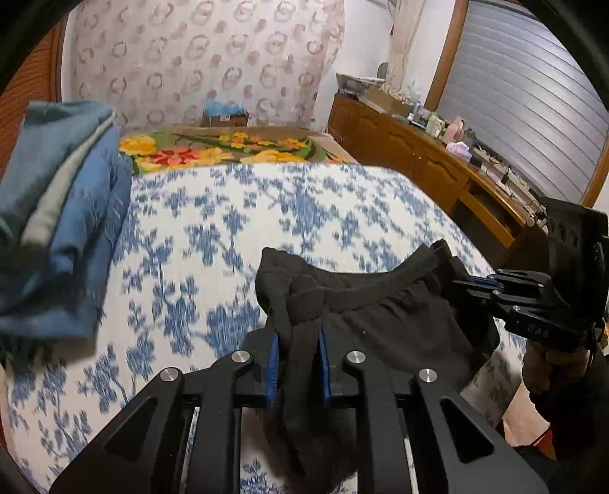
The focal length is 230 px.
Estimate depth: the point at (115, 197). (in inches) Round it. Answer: 7 in
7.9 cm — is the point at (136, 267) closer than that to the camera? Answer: No
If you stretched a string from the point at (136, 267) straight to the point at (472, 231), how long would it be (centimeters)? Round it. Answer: 162 cm
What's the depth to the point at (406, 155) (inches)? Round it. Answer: 52 in
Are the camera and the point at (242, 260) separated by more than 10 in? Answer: No
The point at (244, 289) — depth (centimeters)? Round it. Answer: 19 cm
